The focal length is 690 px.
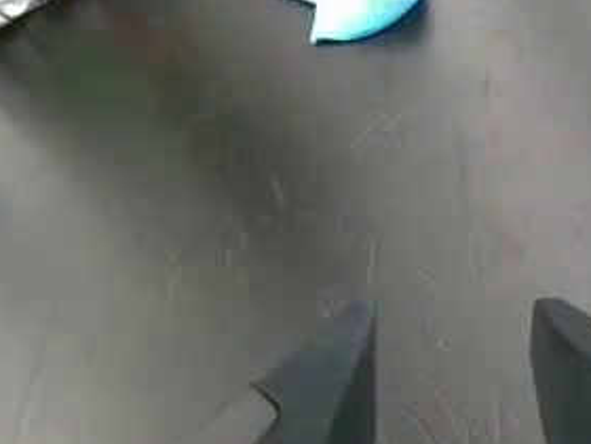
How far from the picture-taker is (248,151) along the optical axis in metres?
0.322

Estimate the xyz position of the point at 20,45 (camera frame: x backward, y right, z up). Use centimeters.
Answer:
(-45.5, -17.1, 11.1)

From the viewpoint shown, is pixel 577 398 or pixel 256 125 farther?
pixel 256 125

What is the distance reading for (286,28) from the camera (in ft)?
1.131

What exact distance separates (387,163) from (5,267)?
0.211 meters

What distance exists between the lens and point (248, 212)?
307mm

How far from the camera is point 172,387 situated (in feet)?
0.946

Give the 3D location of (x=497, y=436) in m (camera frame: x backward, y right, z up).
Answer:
(-0.216, 0.065, -0.069)

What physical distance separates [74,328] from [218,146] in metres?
0.106

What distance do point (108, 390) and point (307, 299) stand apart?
0.320ft

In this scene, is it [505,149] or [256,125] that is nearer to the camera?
[505,149]

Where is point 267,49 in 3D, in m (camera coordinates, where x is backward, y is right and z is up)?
(-0.344, -0.013, 0.086)

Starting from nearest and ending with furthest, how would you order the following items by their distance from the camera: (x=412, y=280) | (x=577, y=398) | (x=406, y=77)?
(x=577, y=398), (x=412, y=280), (x=406, y=77)

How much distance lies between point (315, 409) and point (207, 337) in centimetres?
22.5

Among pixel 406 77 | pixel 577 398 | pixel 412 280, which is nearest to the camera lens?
pixel 577 398

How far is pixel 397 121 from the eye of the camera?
28.8 centimetres

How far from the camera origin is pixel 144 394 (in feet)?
0.965

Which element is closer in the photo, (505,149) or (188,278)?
(505,149)

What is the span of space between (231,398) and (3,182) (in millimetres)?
209

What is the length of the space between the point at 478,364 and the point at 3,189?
0.944 feet

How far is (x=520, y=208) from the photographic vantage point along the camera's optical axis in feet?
0.801

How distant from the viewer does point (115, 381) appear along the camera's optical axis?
0.304m

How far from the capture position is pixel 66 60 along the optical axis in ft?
1.388
